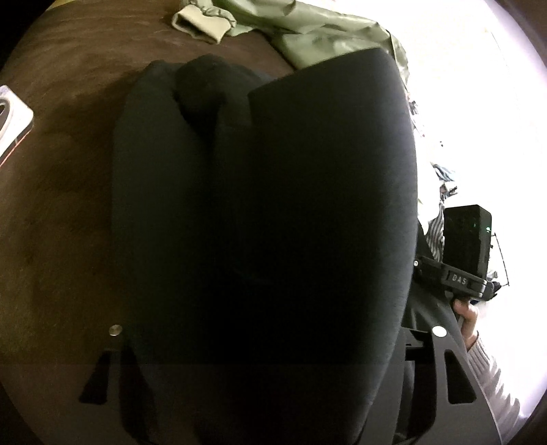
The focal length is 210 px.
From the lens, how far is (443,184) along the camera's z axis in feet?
5.724

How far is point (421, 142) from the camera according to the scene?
6.063 feet

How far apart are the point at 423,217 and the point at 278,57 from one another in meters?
0.753

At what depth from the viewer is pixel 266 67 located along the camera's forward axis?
25.0 cm

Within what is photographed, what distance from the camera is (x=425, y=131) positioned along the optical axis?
1.736 meters

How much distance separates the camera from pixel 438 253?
0.706 metres

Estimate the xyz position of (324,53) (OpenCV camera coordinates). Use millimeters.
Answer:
(117, -410, 361)

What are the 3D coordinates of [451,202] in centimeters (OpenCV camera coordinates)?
(222.2, -30.1, 193.2)

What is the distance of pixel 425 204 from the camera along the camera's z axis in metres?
0.636

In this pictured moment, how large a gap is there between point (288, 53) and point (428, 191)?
2.192 feet

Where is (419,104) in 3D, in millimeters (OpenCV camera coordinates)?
(1474, -1237, 1483)

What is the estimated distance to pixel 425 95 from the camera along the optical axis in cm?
142.5

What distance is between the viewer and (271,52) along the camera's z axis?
301 mm

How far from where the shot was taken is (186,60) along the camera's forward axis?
0.142 m
